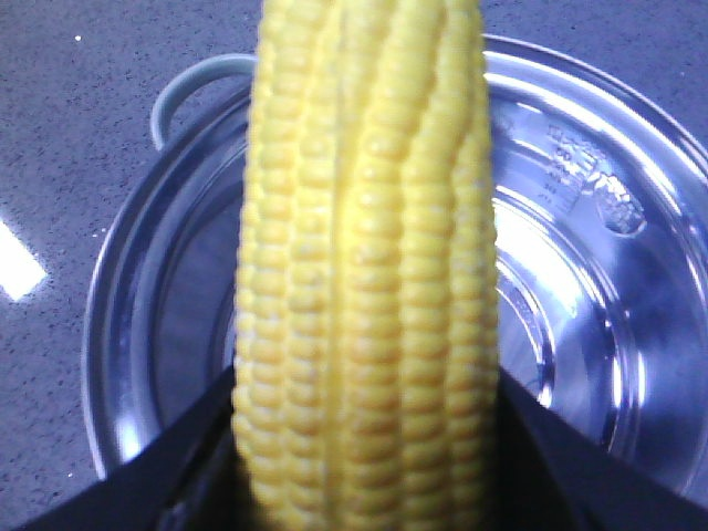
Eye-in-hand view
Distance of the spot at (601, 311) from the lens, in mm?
251 millimeters

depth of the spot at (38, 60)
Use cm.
44 centimeters

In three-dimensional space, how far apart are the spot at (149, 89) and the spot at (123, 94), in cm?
2 centimeters

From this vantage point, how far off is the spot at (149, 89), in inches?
17 inches

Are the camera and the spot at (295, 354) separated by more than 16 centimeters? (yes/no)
no

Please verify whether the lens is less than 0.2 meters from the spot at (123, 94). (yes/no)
no

